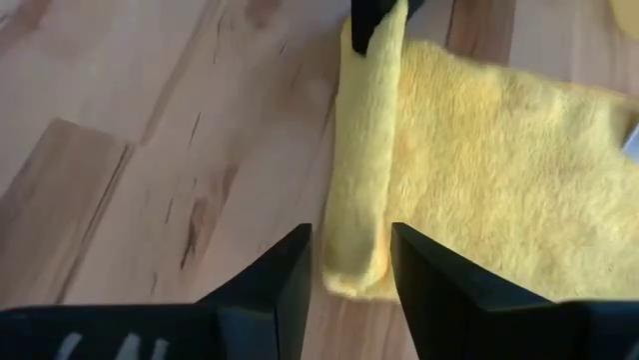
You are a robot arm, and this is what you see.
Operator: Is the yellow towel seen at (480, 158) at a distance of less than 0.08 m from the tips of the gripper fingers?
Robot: no
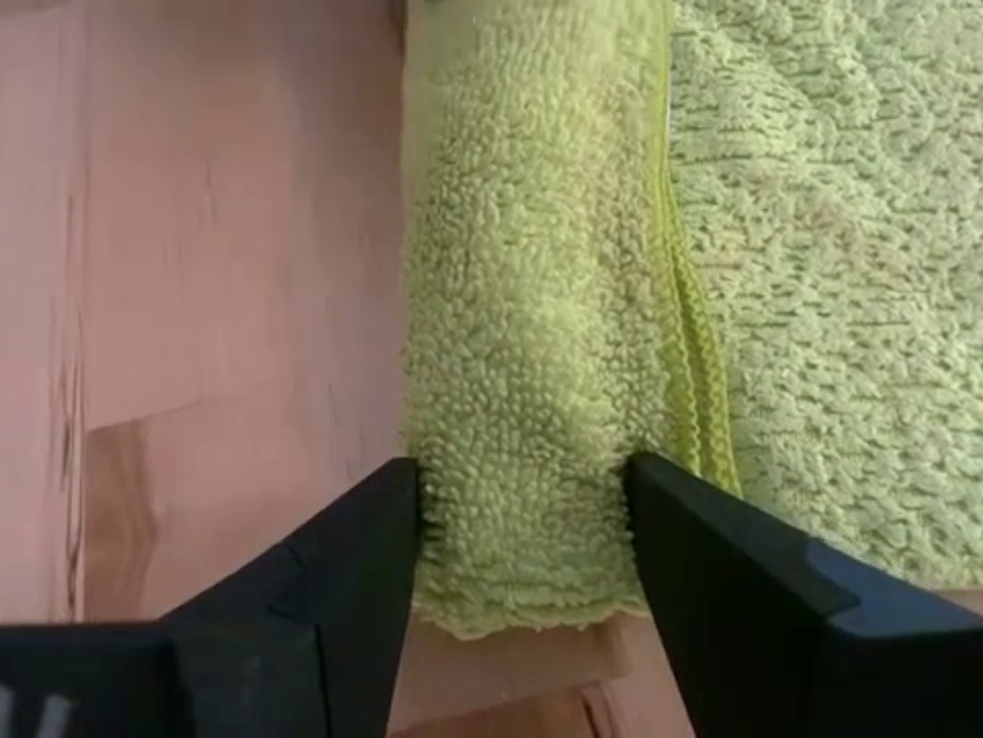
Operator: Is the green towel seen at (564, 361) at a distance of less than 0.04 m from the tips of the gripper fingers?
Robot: yes
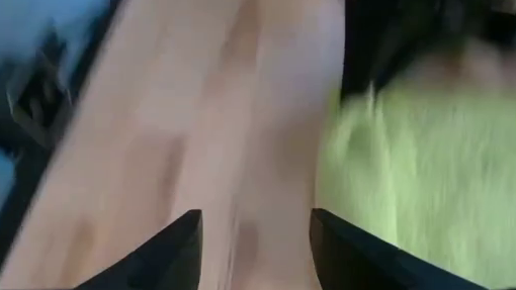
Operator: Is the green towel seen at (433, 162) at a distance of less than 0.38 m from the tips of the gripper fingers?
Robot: yes
